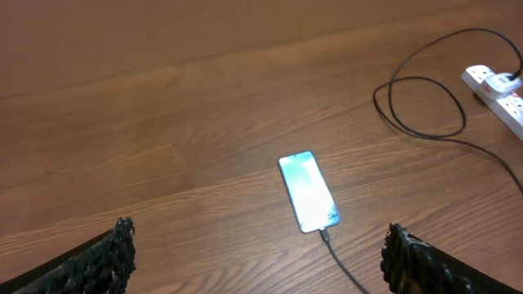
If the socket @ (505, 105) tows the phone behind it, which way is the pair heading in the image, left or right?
right
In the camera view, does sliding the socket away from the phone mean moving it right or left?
right
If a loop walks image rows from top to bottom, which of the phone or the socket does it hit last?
the phone
